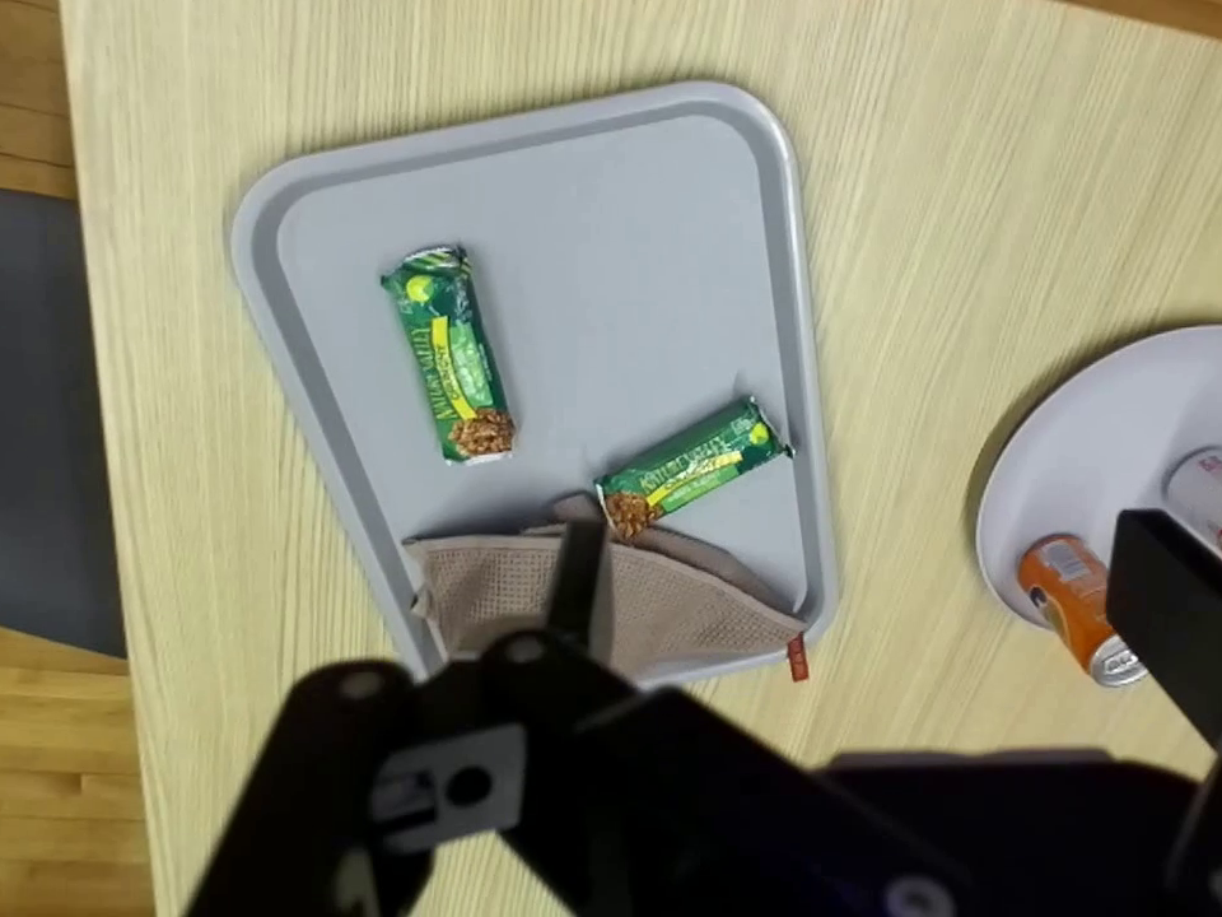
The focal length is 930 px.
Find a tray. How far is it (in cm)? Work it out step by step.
Pixel: (612, 201)
Endpoints: (293, 409), (813, 355)
Size in the image = √((813 - 293)² + (409 - 355)²) = 523 px
True size ≈ 30.4 cm
Depth = focal length × true size / size in the image = 930 × 30.4 / 523 = 54.1 cm
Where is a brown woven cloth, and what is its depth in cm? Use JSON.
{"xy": [686, 619], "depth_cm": 64.6}
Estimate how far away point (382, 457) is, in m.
0.57
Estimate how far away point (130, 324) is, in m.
0.51
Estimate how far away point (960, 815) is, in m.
0.09
